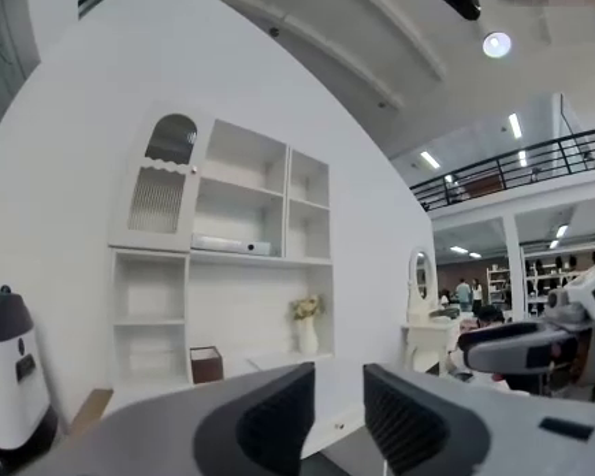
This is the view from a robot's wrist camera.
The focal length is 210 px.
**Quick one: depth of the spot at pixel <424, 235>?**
7.4 feet

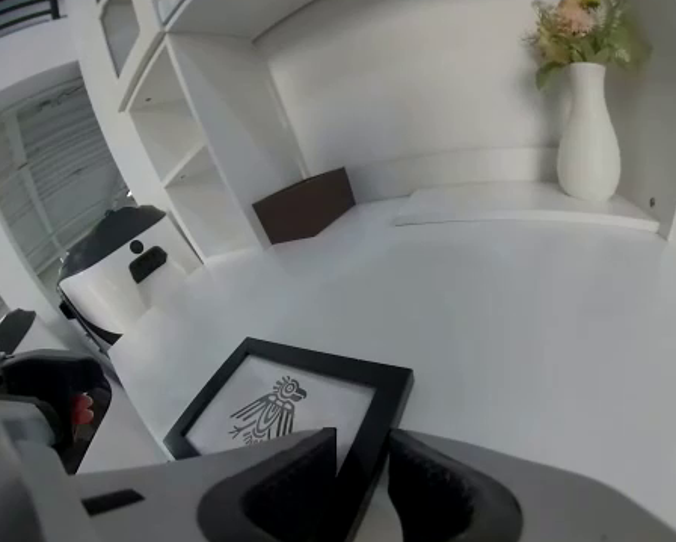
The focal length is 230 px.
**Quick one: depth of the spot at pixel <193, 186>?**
2.0 feet

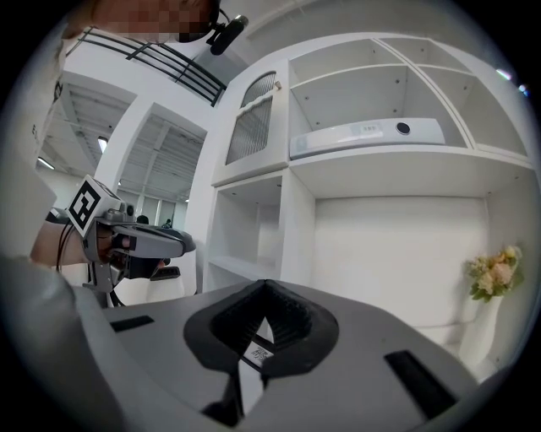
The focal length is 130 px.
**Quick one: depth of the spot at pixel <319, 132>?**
0.7 feet

